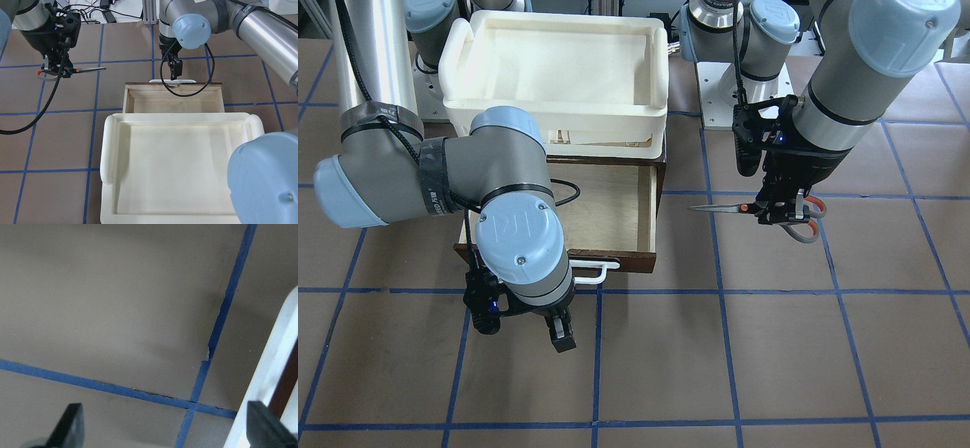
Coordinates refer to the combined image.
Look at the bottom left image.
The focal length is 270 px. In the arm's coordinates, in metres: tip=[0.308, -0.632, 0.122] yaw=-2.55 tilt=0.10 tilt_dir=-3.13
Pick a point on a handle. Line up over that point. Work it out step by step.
Handle: pixel (283, 360)
Going straight down, the gripper lands at: (144, 347)
Error right in the picture ≈ 0.069 m
Error up in the picture ≈ 0.029 m (measured parallel to the ground, though from here the point appears below the landing spot)
Picture right, in the arm's axes = (cos(yaw), sin(yaw)) = (cos(-2.55), sin(-2.55)) = (-0.830, -0.558)
Picture up, in the arm's axes = (-sin(yaw), cos(yaw)) = (0.558, -0.830)
Move = error right × picture right + error up × picture up = 0.069 × (-0.830, -0.558) + 0.029 × (0.558, -0.830) = (-0.041, -0.063) m
Target = tip + move = (0.308, -0.632) + (-0.041, -0.063) = (0.267, -0.695) m
Distance to move = √((-0.041)² + (-0.063)²) = 0.075 m
Lined up already (within 0.02 m)? 0.075 ≥ 0.02, so no
